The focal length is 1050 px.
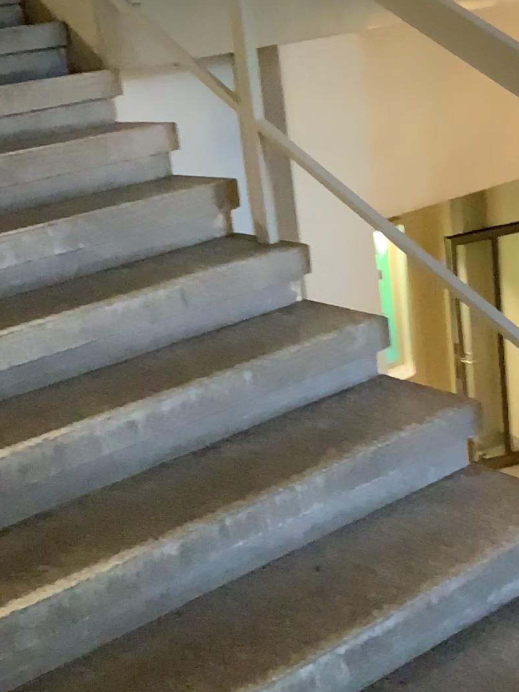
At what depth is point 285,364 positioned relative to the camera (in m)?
2.46

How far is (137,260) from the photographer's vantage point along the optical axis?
2.79 metres

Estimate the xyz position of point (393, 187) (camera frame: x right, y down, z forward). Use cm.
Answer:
(60, -71, 472)

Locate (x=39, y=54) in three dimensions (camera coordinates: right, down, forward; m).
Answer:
(-0.72, -0.95, 3.36)

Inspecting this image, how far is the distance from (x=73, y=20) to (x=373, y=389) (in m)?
1.69

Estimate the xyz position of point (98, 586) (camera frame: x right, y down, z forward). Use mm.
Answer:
(-293, 435, 1895)

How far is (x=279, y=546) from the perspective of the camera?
2.18 meters

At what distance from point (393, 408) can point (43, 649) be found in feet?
3.26

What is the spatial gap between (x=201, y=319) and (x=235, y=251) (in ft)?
0.82

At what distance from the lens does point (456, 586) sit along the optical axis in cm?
209

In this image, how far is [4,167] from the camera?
9.41 feet

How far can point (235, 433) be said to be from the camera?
2436 millimetres

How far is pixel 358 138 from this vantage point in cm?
450

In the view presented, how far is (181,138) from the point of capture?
13.0 ft

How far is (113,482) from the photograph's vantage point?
2.25m
